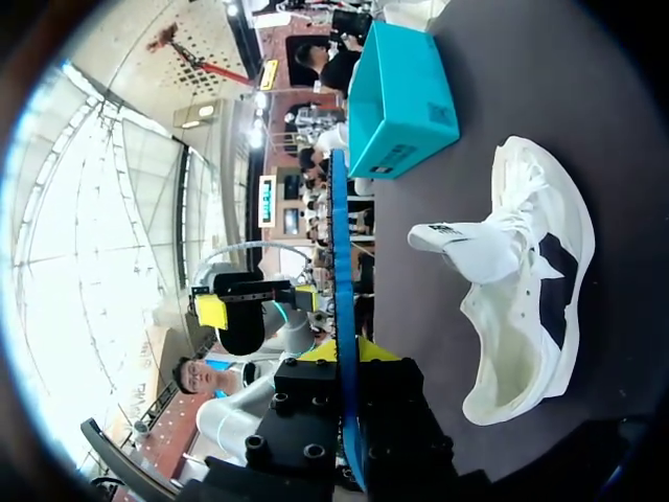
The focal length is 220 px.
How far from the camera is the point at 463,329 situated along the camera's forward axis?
33.3 centimetres

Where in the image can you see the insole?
(340, 252)

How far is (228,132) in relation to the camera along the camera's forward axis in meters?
5.132

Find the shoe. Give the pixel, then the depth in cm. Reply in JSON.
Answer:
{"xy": [523, 283], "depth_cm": 12.3}

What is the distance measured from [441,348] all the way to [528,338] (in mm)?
325

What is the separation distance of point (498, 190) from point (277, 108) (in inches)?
282.40

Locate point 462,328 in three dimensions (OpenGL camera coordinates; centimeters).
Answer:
(19.9, -12.6, -33.7)

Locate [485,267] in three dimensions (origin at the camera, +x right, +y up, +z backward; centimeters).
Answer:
(8.2, -0.6, -11.5)

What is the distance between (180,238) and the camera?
4.883 meters

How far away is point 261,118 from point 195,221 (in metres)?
3.726

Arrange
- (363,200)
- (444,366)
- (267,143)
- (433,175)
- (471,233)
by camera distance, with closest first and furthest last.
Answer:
(471,233) → (444,366) → (433,175) → (363,200) → (267,143)

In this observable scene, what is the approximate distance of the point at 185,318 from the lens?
443.5 centimetres

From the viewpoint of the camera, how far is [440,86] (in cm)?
28.8

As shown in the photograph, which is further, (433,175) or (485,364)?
(433,175)

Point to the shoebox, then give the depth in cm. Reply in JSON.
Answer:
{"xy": [402, 99], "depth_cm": 28.1}

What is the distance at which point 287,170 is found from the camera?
250.38 inches

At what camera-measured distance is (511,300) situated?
0.132m

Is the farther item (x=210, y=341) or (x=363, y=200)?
(x=210, y=341)

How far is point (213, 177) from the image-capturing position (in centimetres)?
541.5

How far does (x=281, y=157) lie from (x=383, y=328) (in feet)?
22.240
